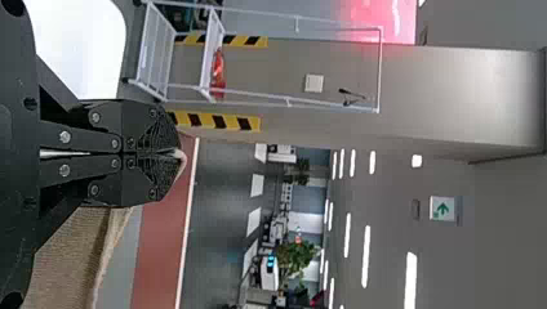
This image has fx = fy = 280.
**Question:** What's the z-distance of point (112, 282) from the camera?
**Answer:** 178.9 cm

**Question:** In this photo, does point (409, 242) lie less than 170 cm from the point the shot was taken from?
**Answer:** No

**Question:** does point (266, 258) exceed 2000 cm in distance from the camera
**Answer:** No

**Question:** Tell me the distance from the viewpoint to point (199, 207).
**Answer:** 332.7 cm

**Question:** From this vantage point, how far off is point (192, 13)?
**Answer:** 216.3 cm

